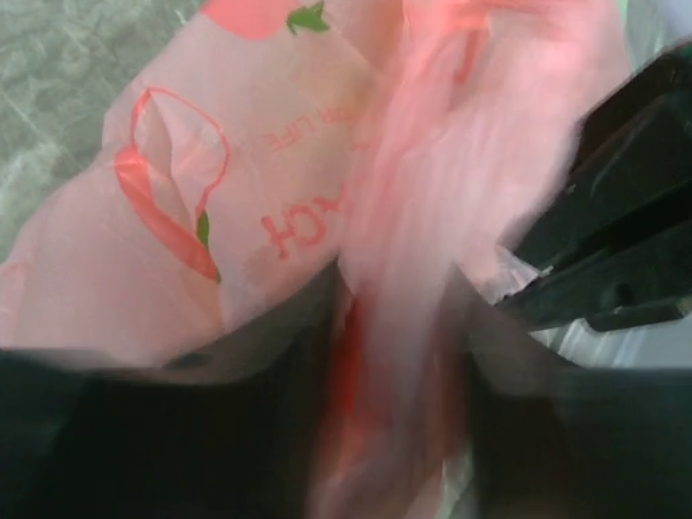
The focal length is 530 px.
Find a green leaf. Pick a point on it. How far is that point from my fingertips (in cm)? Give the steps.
Where the fingertips would meet: at (395, 267), depth ~ 14.9 cm
Green leaf: at (306, 16), depth ~ 30.1 cm
Forward = object depth - fingertip depth = 30.1 - 14.9 = 15.2 cm
Right of the fingertips ~ -5.7 cm
Down from the fingertips ~ -12.6 cm
Total distance = sqrt(forward**2 + right**2 + down**2) = sqrt(15.2**2 + (-5.7)**2 + (-12.6)**2) = 20.5 cm
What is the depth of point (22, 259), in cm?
21.3
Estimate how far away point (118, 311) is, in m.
0.224
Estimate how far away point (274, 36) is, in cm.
28.7
